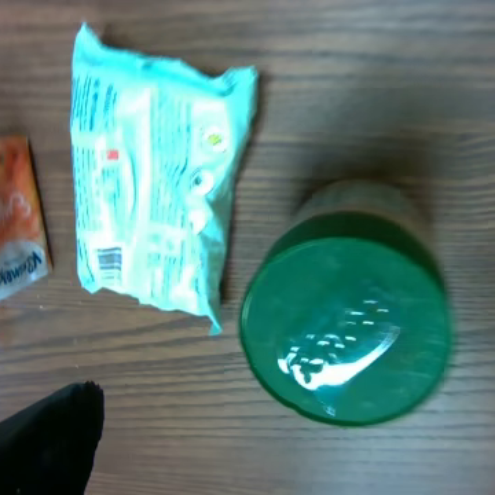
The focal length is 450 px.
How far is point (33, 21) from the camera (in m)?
0.202
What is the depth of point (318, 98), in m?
0.192
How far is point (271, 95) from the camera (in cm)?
19.5
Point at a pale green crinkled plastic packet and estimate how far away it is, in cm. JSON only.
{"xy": [161, 117], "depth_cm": 17.9}
